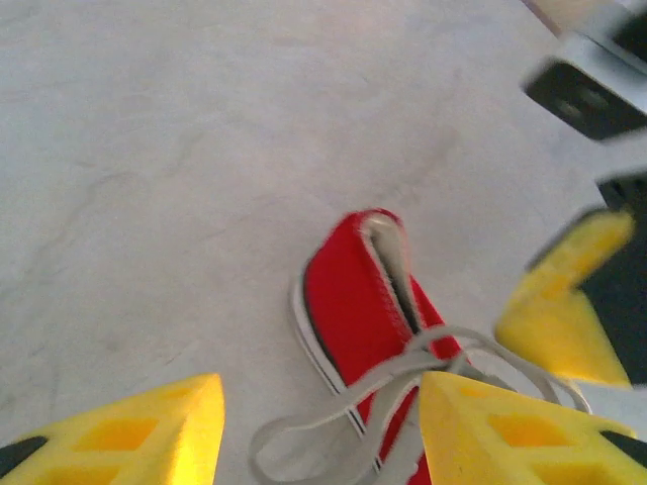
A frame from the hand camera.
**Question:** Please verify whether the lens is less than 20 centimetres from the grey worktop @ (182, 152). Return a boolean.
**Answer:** false

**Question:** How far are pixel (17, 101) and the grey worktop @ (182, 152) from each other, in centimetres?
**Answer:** approximately 8.9 centimetres

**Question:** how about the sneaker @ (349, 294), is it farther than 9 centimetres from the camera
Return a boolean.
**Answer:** true

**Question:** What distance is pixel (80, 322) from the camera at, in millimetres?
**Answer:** approximately 175 millimetres

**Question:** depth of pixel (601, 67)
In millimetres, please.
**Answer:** approximately 130 millimetres

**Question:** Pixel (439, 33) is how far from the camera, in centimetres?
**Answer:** approximately 41.8 centimetres

